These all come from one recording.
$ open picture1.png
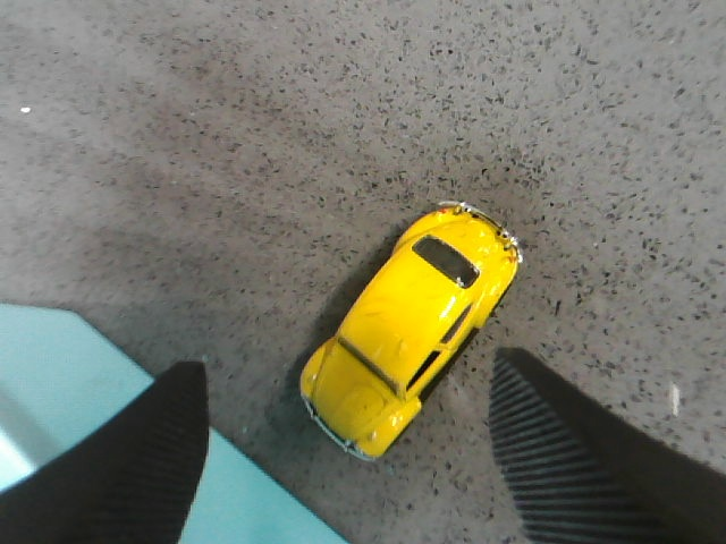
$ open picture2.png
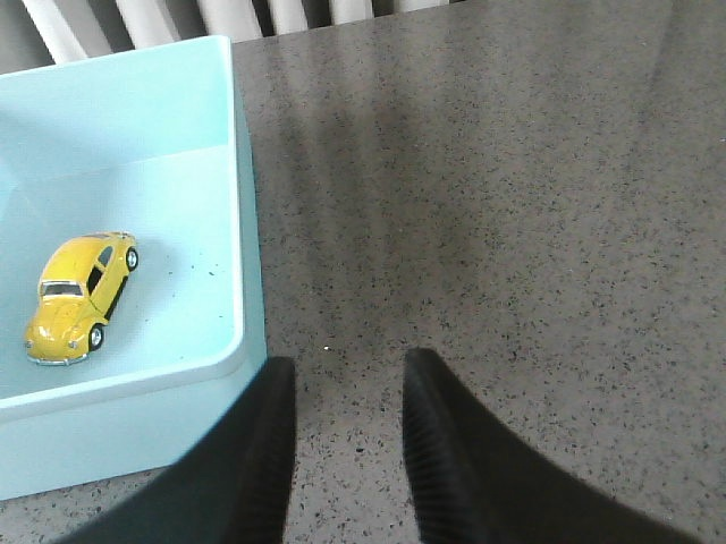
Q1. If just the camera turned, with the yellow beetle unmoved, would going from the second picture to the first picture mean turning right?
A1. no

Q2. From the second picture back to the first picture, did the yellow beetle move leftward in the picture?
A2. no

